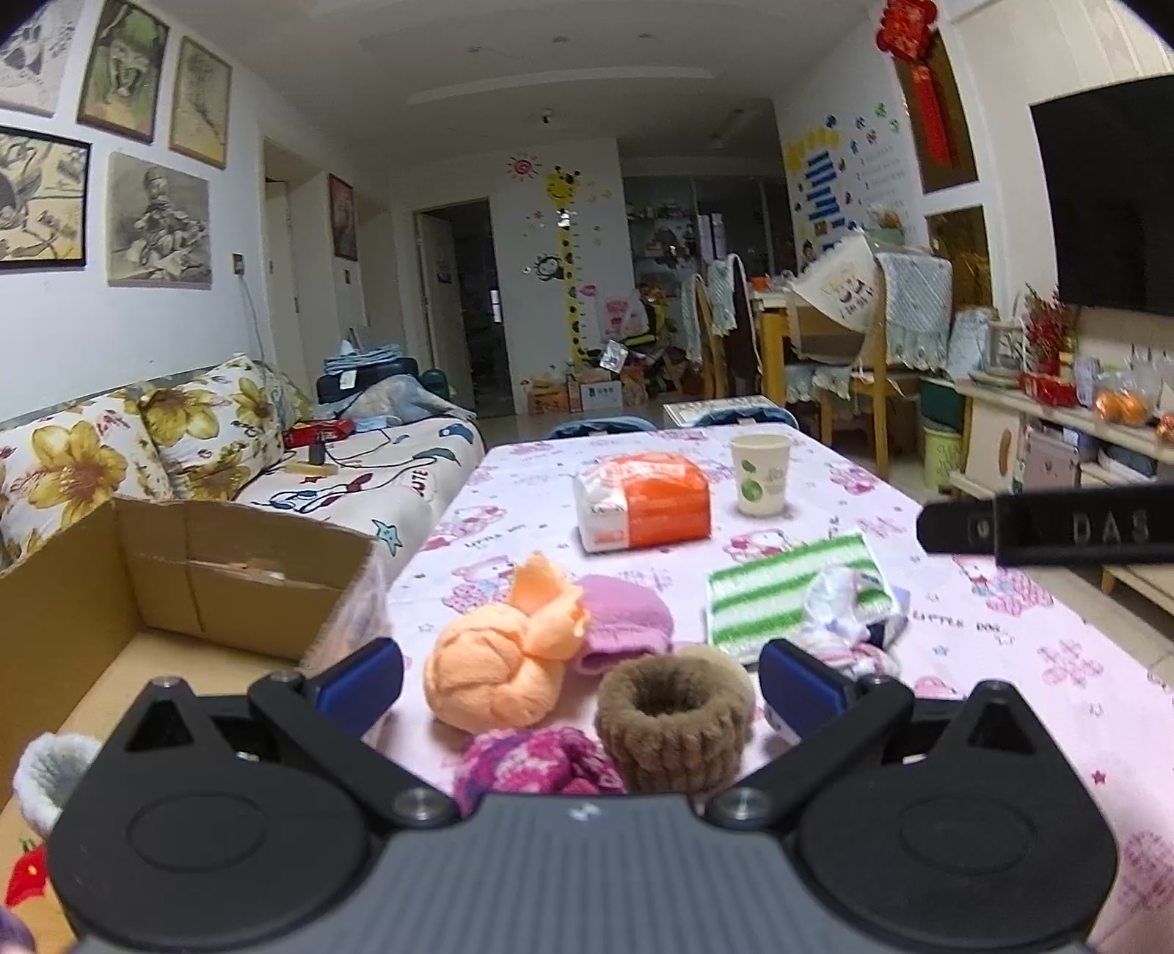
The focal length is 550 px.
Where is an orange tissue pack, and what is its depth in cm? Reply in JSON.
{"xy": [633, 501], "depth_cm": 48.2}
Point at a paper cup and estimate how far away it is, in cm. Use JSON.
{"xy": [760, 455], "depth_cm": 51.8}
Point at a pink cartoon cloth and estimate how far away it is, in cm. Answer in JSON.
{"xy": [560, 759], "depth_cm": 19.7}
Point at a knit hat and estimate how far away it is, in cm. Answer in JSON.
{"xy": [674, 720], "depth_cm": 21.7}
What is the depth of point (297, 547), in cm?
27.0
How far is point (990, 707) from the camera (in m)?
0.072
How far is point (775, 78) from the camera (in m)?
2.387
